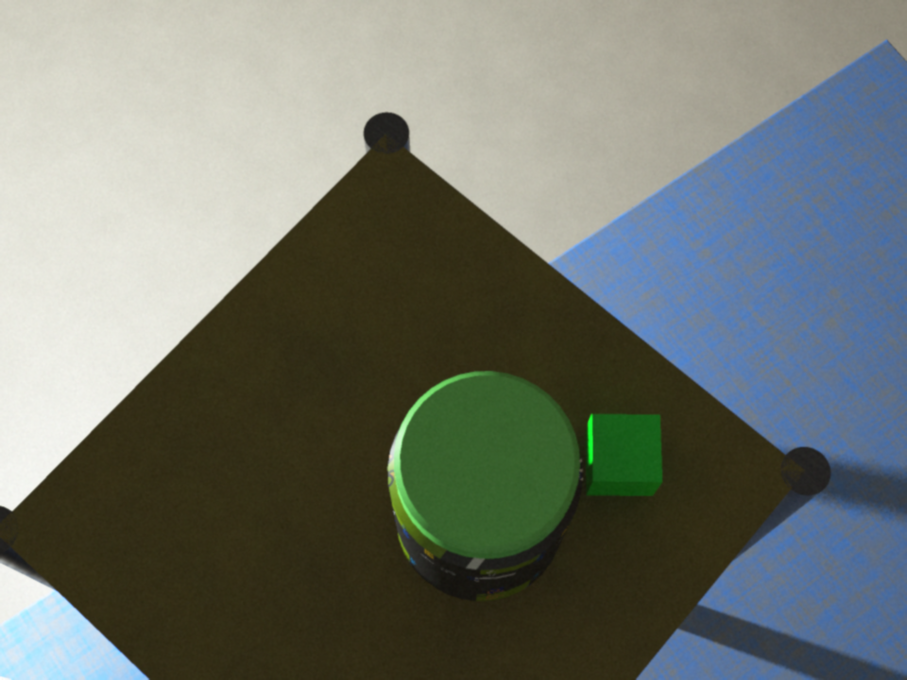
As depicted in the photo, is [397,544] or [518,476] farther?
[397,544]

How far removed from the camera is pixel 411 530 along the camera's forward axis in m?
0.458

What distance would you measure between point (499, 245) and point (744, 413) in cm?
47.2

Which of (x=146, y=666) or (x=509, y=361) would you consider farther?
(x=509, y=361)

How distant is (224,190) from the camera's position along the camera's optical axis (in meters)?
1.747

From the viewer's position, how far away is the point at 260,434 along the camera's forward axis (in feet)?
1.829

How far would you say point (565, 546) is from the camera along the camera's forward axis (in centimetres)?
54.4

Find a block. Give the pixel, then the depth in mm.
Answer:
[623,454], 528 mm

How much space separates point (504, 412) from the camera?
45.1 cm

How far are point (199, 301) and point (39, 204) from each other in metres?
0.248

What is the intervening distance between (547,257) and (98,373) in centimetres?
57.0

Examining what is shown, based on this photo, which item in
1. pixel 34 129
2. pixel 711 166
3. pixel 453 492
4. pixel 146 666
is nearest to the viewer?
pixel 453 492

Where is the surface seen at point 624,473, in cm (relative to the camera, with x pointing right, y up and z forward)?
(6.6, -5.1, 52.6)

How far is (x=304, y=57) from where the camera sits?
5.927ft

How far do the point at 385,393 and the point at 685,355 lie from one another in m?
0.496

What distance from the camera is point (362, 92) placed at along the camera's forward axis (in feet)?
5.876

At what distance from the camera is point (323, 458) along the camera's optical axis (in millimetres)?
555

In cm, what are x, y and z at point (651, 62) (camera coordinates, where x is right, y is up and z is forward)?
(26.0, 36.4, 180.6)
